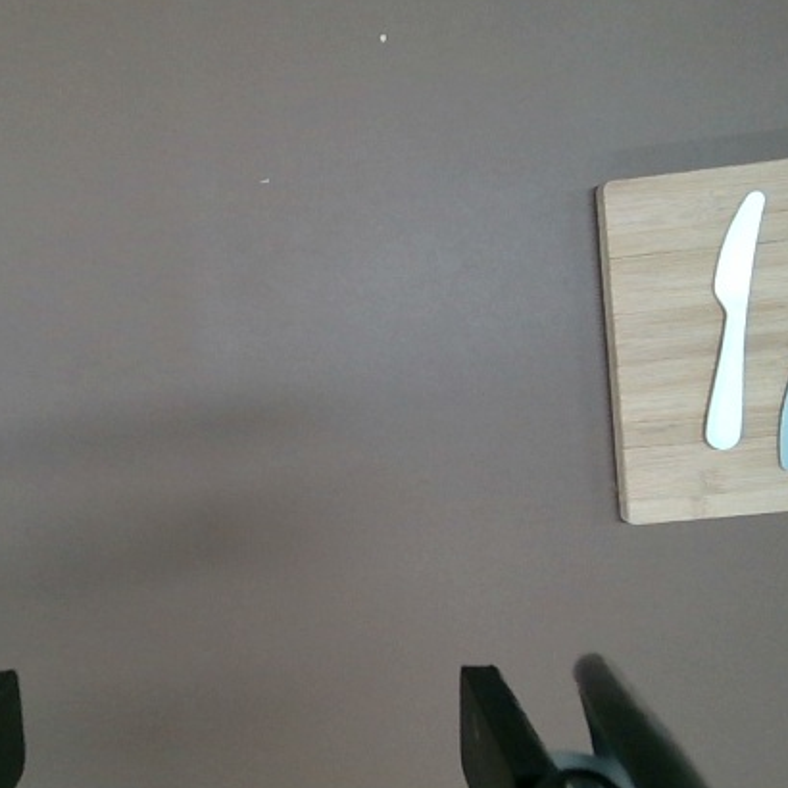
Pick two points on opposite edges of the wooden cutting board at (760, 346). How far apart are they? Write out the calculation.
True size ~ 23.5 cm
Edge pixels: (746, 166), (773, 510)
Size in pixels = sqrt((773 - 746)**2 + (510 - 166)**2) = 345 px
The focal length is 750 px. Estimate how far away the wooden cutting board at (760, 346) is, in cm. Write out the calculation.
Distance from the camera = focal length * true size / size in pixels = 750 * 23.5 / 345 = 51.1 cm
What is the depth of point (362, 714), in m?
0.557
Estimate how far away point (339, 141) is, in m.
0.521
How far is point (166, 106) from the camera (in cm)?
52.8
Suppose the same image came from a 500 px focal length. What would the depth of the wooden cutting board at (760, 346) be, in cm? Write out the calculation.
Distance from the camera = focal length * true size / size in pixels = 500 * 23.5 / 345 = 34.1 cm
